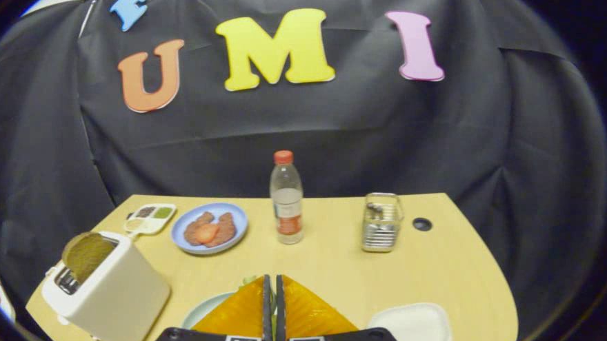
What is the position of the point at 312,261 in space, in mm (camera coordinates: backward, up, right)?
(-422, -213, 23)

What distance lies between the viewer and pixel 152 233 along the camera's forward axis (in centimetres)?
49.6

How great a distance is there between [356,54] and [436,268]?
70.2 cm

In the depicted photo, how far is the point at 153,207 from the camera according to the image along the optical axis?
2.010 feet

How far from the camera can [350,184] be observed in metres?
0.789

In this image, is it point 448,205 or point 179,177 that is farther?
point 179,177

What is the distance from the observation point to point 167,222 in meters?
0.565

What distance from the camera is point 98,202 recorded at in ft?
2.295

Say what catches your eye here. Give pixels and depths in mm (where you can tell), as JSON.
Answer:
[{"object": "brown bread slice", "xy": [85, 254]}, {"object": "pale plate", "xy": [202, 309], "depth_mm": 276}]

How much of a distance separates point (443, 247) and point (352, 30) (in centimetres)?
74.7

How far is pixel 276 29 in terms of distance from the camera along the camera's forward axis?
58.0 cm

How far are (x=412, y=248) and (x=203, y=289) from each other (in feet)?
1.482

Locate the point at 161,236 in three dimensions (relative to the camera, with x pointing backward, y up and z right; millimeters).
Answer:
(-503, -212, -393)

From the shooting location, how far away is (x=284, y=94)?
679 millimetres

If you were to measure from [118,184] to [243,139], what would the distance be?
2.216 feet

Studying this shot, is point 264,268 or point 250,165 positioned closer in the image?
point 264,268

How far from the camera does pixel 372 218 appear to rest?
1.430 feet

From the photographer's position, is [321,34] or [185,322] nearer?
[185,322]
